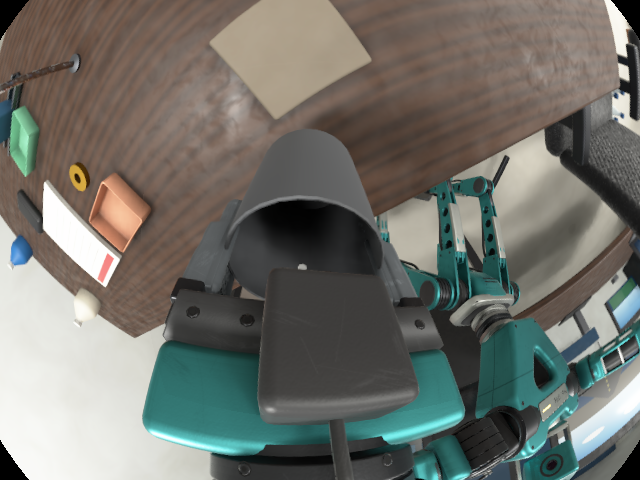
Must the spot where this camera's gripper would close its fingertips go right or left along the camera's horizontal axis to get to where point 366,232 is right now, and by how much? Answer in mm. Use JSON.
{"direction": "right", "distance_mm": 42}

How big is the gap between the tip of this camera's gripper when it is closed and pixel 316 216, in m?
0.052

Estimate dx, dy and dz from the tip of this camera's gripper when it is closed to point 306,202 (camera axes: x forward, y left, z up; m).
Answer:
(0.054, -0.001, 0.025)

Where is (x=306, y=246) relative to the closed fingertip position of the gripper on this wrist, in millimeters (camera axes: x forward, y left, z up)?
(21, -3, -16)

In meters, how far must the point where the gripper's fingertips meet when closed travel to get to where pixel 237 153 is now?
0.171

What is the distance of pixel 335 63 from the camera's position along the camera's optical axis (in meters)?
0.188

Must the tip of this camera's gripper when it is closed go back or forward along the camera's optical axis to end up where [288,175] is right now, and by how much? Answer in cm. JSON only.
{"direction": "back", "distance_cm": 5.8}

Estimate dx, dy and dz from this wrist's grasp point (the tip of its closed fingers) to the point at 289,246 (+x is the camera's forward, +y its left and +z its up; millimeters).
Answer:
(17, 10, -16)

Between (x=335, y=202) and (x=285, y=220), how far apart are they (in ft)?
0.372

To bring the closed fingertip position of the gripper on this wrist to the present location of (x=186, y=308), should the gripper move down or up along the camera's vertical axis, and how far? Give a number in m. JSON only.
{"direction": "down", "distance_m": 0.032}

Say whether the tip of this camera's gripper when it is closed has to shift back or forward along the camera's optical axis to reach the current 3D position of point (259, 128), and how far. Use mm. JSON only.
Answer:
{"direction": "forward", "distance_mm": 85}

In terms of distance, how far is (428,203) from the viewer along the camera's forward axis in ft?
3.893

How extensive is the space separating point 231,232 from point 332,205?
12.8cm

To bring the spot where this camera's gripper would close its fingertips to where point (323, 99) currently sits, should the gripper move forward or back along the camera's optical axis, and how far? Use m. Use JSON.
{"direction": "forward", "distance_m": 0.065}

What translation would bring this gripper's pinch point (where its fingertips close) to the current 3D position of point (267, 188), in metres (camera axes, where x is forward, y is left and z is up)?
(-0.062, 0.009, 0.012)

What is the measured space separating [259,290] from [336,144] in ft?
0.369

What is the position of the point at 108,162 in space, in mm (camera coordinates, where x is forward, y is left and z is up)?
(240, 343, 126)

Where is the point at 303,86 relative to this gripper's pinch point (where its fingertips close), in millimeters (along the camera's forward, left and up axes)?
(47, 4, 154)

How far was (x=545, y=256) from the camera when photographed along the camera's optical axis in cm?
158.8

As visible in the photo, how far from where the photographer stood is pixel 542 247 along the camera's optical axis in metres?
1.490
